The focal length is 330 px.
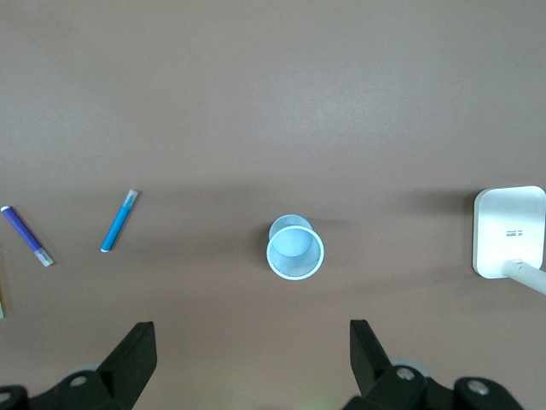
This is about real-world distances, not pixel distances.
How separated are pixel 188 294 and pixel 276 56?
0.46 metres

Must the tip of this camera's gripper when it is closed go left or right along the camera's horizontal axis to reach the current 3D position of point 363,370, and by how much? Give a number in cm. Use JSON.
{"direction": "right", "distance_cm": 4.5}

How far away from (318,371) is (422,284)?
0.27m

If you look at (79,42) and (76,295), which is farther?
(76,295)

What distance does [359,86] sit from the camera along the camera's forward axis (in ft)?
1.84

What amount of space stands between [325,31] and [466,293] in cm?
54.6

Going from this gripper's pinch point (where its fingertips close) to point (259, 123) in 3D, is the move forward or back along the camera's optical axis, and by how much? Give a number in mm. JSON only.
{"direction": "forward", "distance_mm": 413}

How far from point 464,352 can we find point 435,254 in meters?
0.22

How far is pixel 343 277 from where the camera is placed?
2.060 ft

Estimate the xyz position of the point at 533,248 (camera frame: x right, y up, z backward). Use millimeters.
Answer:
(469, -77, -594)

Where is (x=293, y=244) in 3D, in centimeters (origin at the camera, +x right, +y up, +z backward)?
(3.3, -7.1, -60.9)

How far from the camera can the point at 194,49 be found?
0.56 metres

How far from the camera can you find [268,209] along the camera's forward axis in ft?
1.99

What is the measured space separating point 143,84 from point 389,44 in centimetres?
42.3

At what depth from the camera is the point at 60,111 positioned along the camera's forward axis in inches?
22.77

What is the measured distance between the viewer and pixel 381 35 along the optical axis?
1.791 ft

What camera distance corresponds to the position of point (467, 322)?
0.64 m

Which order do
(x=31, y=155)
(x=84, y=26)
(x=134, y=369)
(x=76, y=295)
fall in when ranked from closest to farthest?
(x=134, y=369) → (x=84, y=26) → (x=31, y=155) → (x=76, y=295)

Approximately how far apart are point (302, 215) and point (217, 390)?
410 mm

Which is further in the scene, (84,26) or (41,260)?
(41,260)

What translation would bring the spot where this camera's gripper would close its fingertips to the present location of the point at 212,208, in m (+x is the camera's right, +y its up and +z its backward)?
(-0.105, 0.055, -0.443)

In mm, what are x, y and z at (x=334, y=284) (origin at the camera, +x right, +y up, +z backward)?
(114, -150, -631)

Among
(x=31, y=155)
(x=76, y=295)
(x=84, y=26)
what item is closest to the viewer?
(x=84, y=26)

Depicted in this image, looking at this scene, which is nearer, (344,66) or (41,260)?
(344,66)

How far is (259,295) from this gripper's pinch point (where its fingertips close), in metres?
0.49

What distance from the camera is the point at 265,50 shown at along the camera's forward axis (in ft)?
1.82

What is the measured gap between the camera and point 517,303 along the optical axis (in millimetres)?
631
